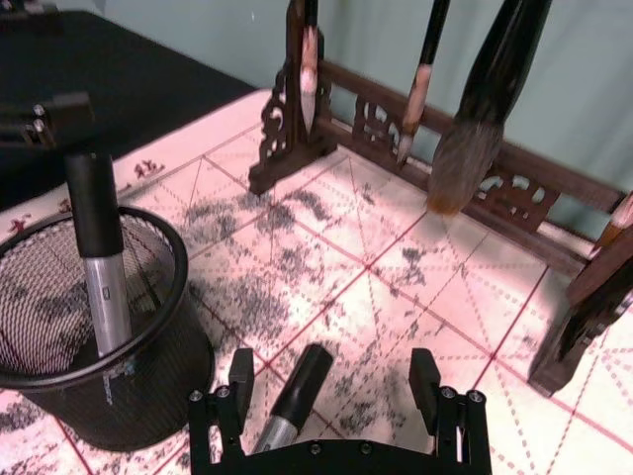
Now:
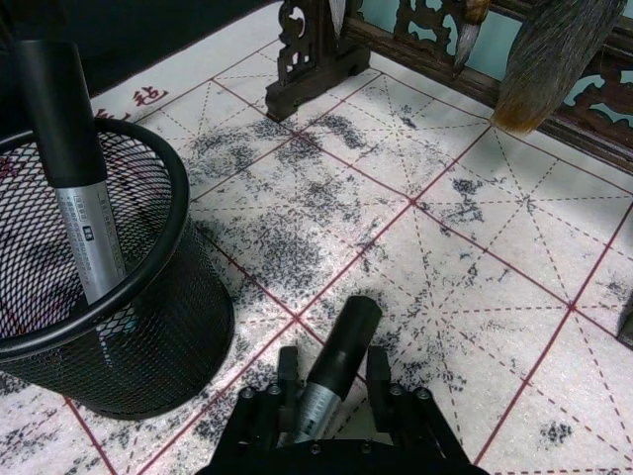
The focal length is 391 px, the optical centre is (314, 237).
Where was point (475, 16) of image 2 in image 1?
[408, 130]
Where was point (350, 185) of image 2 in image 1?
[317, 252]
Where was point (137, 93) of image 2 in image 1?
[138, 166]
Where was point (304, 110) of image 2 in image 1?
[280, 186]
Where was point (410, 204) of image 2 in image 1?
[366, 269]
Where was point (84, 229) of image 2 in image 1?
[103, 290]
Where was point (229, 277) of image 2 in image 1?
[212, 329]
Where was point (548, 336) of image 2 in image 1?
[473, 381]
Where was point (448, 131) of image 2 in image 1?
[400, 207]
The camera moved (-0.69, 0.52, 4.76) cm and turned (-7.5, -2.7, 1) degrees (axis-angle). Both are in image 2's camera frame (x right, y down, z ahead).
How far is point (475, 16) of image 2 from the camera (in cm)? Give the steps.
Match in image 1: (408, 130)
Lens distortion: small
Without the rotation = (408, 130) rotated by (7.5, 2.7, -1) degrees = (430, 69)
Parallax in y = 69 − 16 = 53 px
Pixels from centre = 69 − 237 = -168 px
Depth = (focal length × move down − pixels from centre × move ahead) ÷ parallax = (391 × 0.52 − (-168) × 4.76) ÷ 53 = (203.32 − (-799.68)) ÷ 53 = 1003 ÷ 53 = 18.9 cm
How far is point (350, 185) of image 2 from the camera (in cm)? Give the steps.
Match in image 1: (317, 252)
Lens distortion: small
Without the rotation = (317, 252) rotated by (7.5, 2.7, -1) degrees = (335, 200)
Parallax in x = 335 − 350 = -15 px
Pixels from centre = 335 − 314 = 21 px
Depth = (focal length × move right − pixels from centre × move ahead) ÷ parallax = (391 × (-0.69) − 21 × 4.76) ÷ (-15) = (-269.79 − 99.96) ÷ (-15) = -369.75 ÷ (-15) = 24.6 cm
